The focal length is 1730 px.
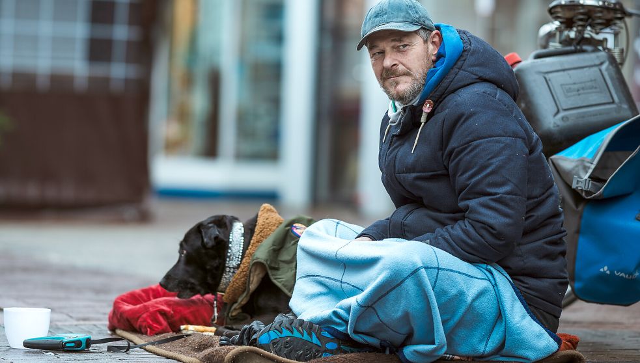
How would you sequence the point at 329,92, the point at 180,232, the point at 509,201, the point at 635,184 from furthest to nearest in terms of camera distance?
the point at 329,92 → the point at 180,232 → the point at 635,184 → the point at 509,201

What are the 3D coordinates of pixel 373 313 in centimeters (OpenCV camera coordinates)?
(17, 43, 560)

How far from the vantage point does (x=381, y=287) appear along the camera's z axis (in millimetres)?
5473

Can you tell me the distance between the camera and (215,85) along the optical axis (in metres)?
32.2

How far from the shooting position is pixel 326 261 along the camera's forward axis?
6.07 m

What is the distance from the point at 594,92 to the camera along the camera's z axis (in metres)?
7.62

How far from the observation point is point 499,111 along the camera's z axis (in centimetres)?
563

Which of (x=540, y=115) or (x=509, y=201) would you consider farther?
(x=540, y=115)

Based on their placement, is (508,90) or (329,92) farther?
(329,92)

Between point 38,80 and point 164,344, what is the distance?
639 inches

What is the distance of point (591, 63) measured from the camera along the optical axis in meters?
7.81

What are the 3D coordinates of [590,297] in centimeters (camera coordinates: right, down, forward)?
(108, 47, 696)

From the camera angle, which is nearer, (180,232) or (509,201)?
(509,201)

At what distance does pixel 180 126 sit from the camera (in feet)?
109

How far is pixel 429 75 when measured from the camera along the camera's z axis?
5.89m

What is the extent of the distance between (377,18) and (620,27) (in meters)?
3.15

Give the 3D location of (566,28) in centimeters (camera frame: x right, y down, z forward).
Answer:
(122, -76, 859)

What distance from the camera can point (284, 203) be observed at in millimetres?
30609

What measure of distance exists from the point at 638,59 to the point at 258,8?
47.7 feet

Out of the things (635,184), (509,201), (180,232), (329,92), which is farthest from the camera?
(329,92)

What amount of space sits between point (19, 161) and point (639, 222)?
16.6m

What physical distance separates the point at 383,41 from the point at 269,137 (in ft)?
85.8

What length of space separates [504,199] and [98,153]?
17.6 meters
